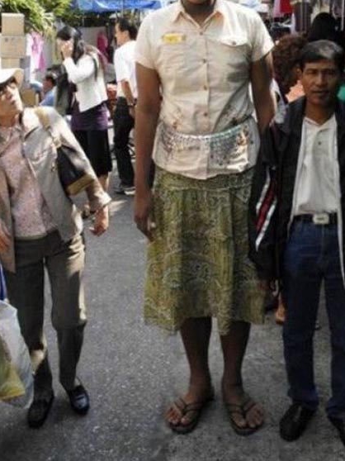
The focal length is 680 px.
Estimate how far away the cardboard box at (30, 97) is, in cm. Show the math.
Edges: (29, 88), (29, 106)
Physical span ≈ 14.8 cm
Span in the image = 106 - 88 = 18 px
Distance from the camera = focal length * physical span / span in the image = 680 * 14.8 / 18 = 559.1 cm
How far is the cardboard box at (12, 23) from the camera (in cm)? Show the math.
Edges: (1, 24), (24, 24)
Physical span ≈ 25.7 cm
Span in the image = 24 - 1 = 23 px
Distance from the camera = focal length * physical span / span in the image = 680 * 25.7 / 23 = 759.8 cm
